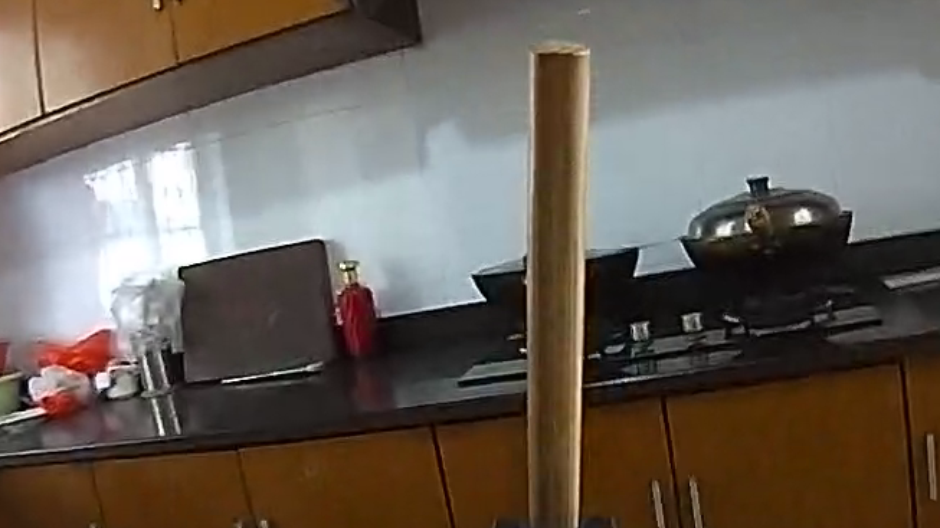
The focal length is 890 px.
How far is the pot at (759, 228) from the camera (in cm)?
158.7
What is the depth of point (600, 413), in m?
1.384
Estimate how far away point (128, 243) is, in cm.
217.0
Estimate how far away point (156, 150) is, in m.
2.124
